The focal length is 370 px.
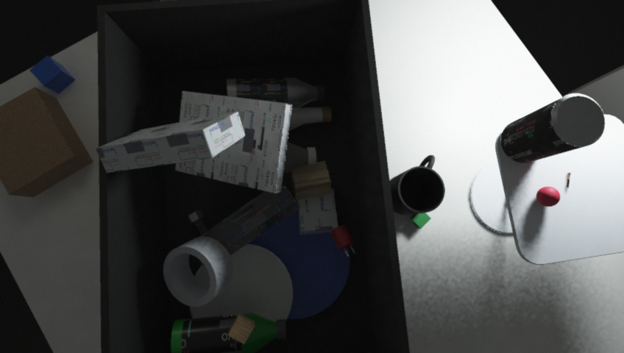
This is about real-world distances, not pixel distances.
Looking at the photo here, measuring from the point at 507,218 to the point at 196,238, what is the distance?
58.8 cm

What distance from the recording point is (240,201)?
71.8 centimetres

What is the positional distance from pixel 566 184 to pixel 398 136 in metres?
0.301

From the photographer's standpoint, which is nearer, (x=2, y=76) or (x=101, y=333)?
(x=101, y=333)

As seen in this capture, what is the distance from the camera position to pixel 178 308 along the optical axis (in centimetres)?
68.9

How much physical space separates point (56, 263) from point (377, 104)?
66.4cm

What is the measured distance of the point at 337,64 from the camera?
0.762 metres

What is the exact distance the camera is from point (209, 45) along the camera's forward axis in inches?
25.90

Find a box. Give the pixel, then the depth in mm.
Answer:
(37, 144), 664 mm

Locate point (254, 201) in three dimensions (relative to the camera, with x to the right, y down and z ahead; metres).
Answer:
(-0.095, 0.041, 0.612)

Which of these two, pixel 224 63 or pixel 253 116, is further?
pixel 224 63

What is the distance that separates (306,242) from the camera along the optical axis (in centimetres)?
70.7

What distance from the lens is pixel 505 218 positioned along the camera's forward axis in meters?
0.723

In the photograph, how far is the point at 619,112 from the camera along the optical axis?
1.362m

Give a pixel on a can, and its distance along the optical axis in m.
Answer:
[554,129], 0.436 m

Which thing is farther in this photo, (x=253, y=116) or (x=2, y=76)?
(x=2, y=76)

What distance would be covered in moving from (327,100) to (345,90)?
0.141 feet

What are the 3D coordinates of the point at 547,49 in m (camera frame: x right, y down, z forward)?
(1.054, -0.569, 1.638)

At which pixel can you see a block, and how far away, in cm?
(241, 328), 53.9 cm

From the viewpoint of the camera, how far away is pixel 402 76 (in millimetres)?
765
